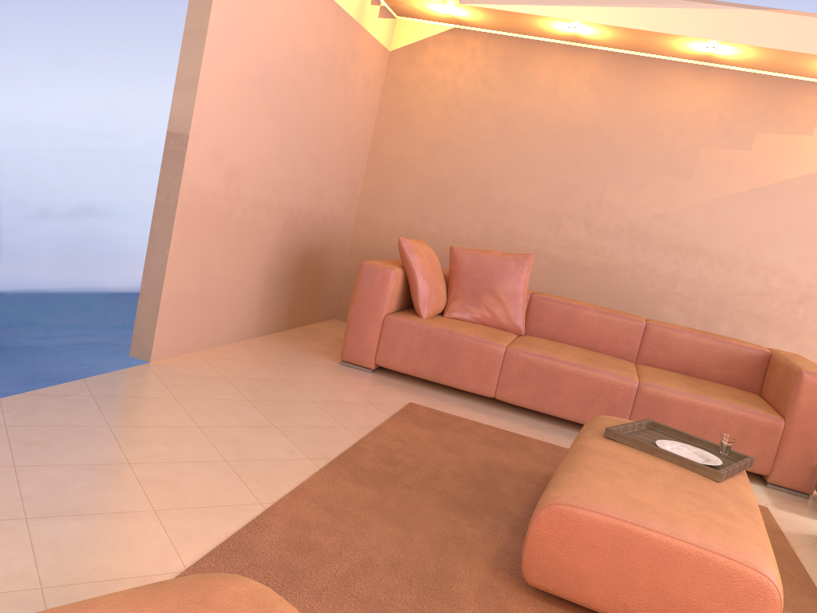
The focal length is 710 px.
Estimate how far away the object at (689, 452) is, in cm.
264.3
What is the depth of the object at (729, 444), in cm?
272.7
